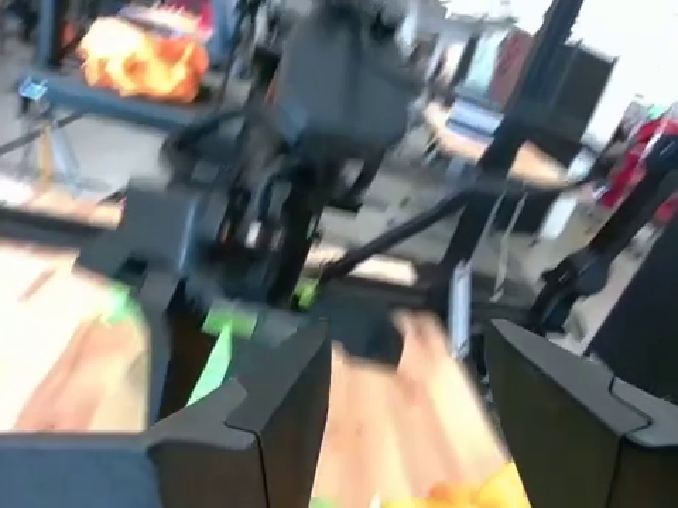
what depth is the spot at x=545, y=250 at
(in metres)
4.108
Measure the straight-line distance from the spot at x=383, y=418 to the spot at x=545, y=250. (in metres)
4.026
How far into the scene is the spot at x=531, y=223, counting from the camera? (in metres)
4.119
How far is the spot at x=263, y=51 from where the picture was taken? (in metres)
0.250
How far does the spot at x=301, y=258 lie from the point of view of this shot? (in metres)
0.258
